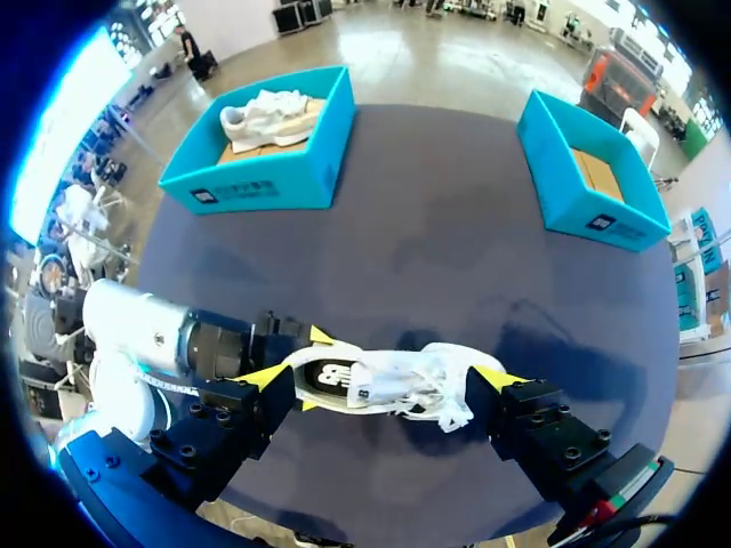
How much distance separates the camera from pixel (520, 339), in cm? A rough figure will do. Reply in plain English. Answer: Pixel (520, 339) sits about 33 cm away.
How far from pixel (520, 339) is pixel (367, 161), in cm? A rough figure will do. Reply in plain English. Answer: It comes to 43 cm.
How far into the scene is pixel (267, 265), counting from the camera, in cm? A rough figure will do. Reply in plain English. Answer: Looks like 39 cm.
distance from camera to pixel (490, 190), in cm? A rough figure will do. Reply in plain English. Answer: Close to 40 cm.
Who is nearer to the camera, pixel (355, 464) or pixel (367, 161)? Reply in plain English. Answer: Pixel (355, 464) is nearer.
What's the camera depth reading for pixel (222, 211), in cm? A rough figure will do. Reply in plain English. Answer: Somewhere near 42 cm.
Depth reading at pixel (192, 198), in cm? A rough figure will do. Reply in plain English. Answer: 36 cm or so.
